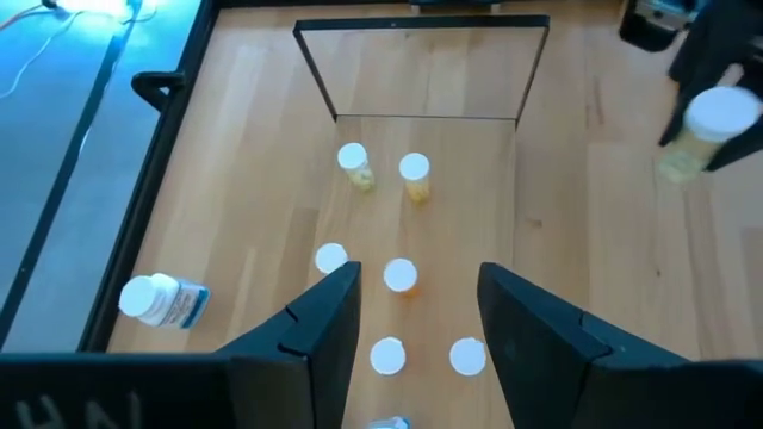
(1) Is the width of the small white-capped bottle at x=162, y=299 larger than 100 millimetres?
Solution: no
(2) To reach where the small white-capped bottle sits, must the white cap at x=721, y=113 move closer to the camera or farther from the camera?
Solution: farther
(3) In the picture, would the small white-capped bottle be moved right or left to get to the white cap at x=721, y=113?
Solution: right
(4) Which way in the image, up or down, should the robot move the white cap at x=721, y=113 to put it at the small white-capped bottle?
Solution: down
